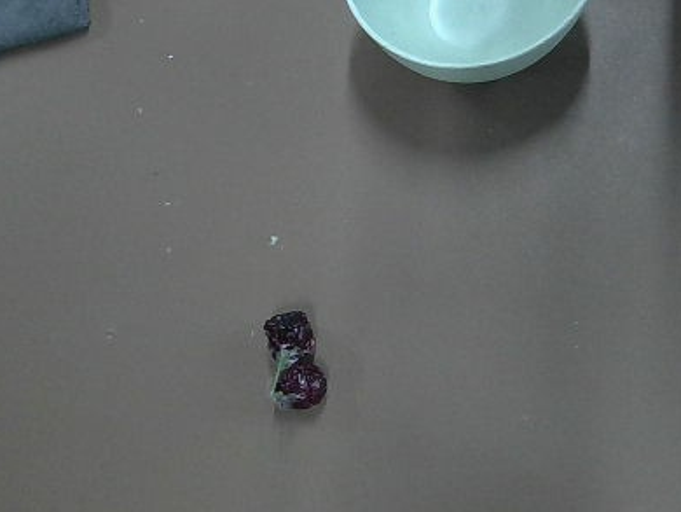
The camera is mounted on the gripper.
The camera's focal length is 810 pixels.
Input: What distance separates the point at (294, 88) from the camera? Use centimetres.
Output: 47.4 centimetres
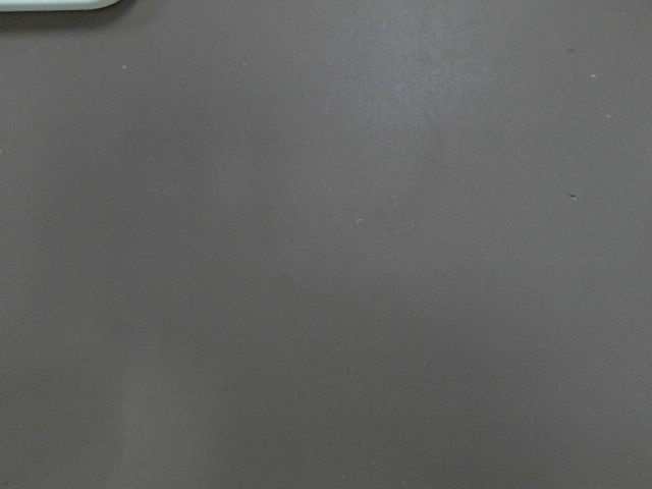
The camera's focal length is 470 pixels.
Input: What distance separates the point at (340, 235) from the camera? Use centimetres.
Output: 26.8 centimetres
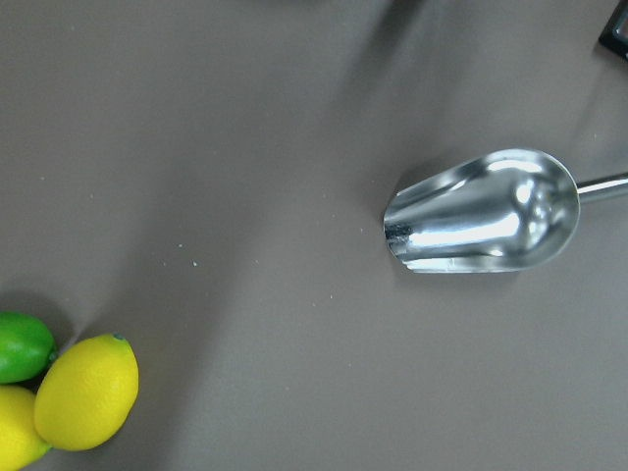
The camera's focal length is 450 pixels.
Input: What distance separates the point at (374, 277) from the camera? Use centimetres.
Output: 38.6 centimetres
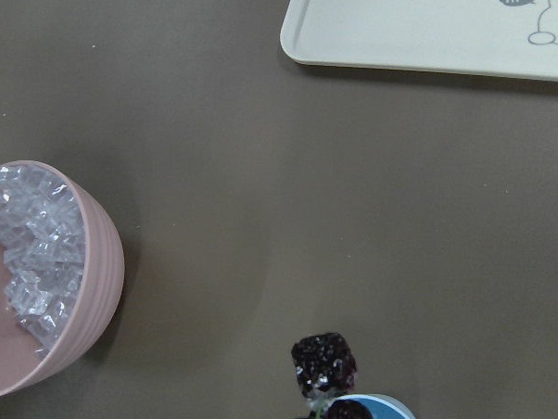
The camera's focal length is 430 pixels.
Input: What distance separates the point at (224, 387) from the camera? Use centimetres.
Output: 36.3 centimetres
